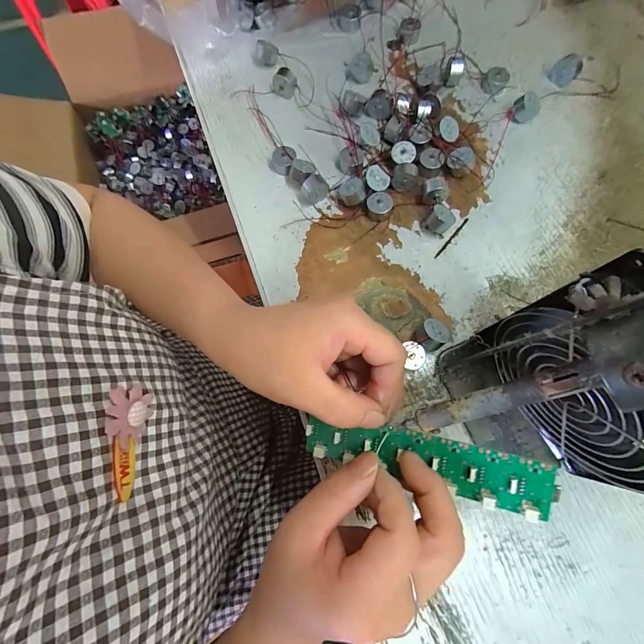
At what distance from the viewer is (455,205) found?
30.2 centimetres

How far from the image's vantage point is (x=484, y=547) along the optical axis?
225 millimetres

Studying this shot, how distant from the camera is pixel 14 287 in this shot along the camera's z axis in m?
0.165

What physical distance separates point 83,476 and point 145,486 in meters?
0.042

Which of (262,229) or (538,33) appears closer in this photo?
(262,229)

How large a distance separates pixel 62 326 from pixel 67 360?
0.068ft

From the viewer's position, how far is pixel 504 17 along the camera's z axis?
36.7cm

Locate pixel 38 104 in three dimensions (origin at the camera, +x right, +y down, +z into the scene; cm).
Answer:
(-56.0, -43.0, 62.5)

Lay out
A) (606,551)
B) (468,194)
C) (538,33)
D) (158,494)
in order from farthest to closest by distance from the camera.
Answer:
1. (538,33)
2. (468,194)
3. (606,551)
4. (158,494)

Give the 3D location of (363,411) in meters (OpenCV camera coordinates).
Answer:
(0.023, 0.050, 0.176)

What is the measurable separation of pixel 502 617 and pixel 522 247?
0.937 feet

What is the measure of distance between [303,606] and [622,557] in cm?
22.9

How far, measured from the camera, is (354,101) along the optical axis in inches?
12.71

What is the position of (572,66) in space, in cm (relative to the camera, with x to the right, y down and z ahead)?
(25.5, -26.0, 32.2)

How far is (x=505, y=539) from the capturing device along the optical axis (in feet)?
0.744

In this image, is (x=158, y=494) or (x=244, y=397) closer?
(x=158, y=494)

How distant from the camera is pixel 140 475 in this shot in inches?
7.82

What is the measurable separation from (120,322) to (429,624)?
292 millimetres

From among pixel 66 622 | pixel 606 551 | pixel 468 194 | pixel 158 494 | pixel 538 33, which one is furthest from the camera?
pixel 538 33

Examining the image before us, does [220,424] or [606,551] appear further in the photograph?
[220,424]

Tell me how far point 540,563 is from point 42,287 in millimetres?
366

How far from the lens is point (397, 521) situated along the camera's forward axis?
0.150m

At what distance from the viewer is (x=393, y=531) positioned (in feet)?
0.483
